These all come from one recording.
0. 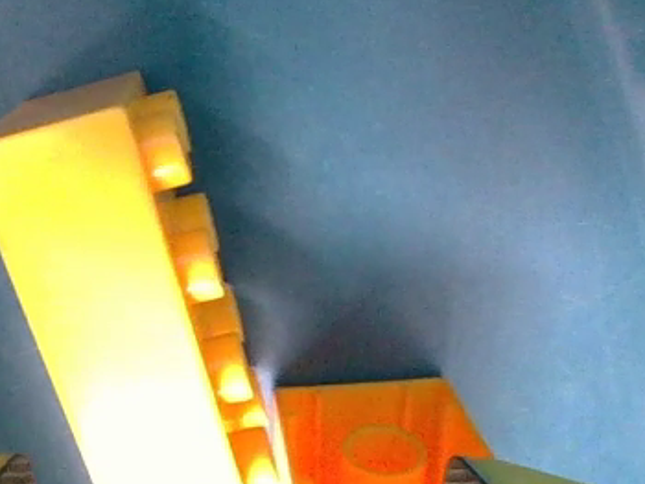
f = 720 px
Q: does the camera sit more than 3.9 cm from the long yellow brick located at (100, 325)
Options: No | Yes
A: Yes
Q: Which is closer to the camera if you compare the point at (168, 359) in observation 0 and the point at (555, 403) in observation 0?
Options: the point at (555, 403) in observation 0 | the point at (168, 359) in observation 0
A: the point at (168, 359) in observation 0
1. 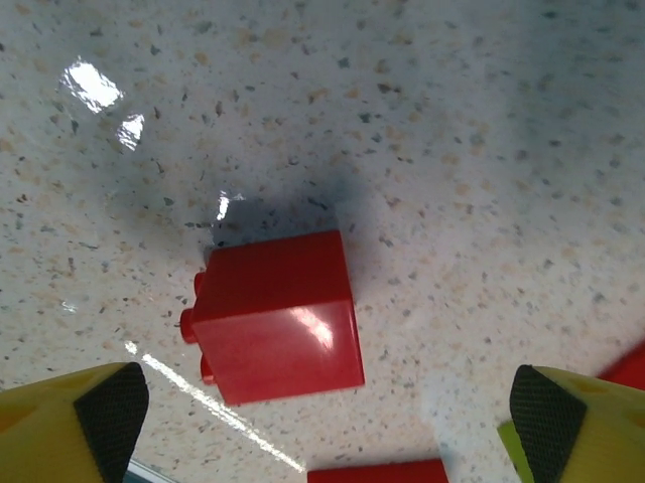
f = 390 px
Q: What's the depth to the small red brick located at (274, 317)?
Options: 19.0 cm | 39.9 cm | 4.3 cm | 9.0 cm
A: 9.0 cm
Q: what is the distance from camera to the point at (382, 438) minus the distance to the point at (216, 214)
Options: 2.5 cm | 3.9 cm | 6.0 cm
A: 6.0 cm
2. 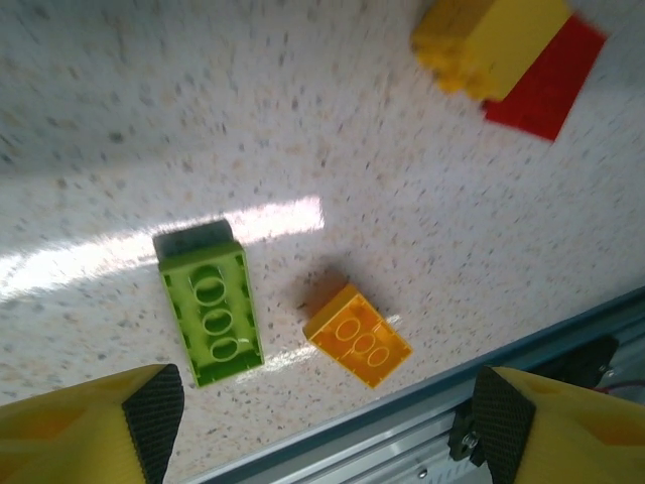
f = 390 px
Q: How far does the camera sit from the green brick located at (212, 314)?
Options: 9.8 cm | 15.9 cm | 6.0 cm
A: 15.9 cm
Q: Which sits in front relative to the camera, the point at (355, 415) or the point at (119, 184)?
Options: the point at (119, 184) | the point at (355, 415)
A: the point at (119, 184)
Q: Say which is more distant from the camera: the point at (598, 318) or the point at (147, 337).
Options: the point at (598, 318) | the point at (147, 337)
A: the point at (598, 318)
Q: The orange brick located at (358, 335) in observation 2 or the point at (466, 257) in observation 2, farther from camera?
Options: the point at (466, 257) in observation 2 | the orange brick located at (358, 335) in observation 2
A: the point at (466, 257) in observation 2
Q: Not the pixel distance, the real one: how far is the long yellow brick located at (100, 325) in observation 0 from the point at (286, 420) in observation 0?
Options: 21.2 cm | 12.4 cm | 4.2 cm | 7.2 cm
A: 4.2 cm
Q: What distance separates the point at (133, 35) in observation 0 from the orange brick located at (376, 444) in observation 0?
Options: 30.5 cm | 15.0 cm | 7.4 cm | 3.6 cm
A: 7.4 cm
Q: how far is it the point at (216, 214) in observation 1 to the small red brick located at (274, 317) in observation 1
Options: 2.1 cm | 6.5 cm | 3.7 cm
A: 3.7 cm
